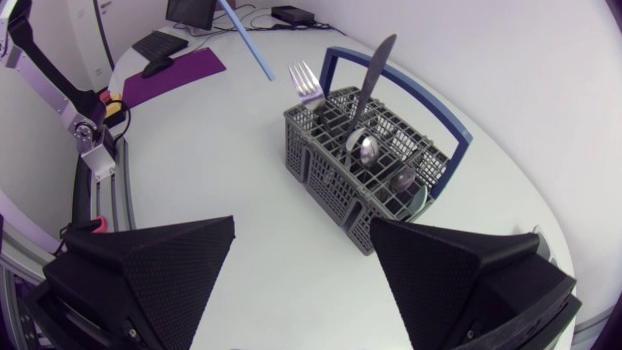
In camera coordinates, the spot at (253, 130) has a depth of 0.449 metres.
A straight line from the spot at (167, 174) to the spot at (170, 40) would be 0.751 metres long.
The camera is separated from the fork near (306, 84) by 0.231 metres.
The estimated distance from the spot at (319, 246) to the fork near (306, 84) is 0.222 metres.
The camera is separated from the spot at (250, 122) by 0.463 metres.
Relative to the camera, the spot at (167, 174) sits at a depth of 0.365 metres.
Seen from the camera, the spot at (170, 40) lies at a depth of 0.713 metres.
